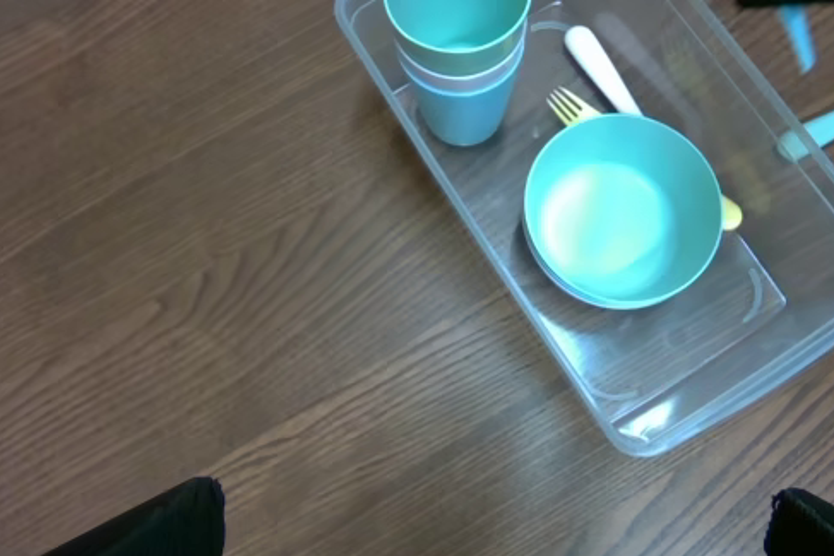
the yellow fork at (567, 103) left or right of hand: right
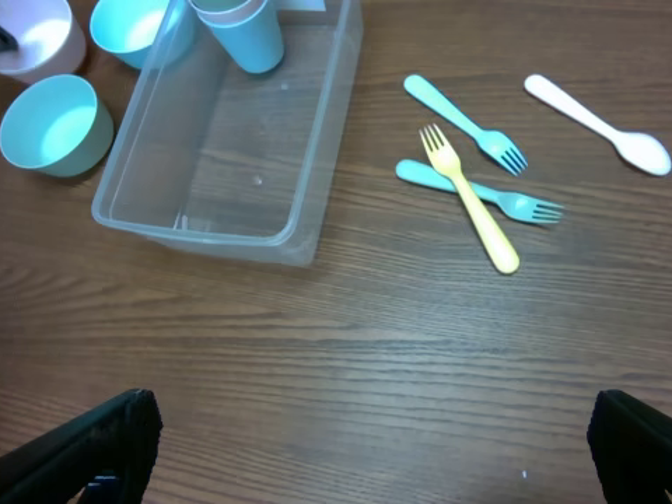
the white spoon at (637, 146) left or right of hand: right
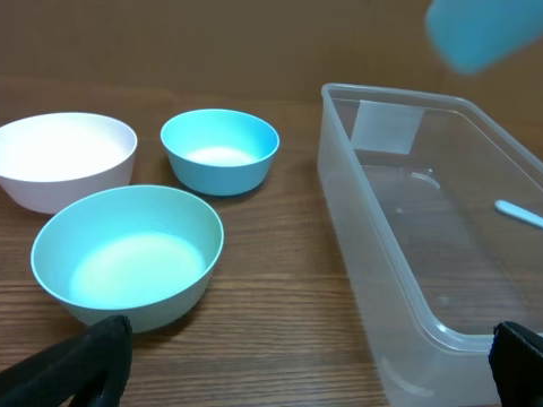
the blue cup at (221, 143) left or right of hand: left
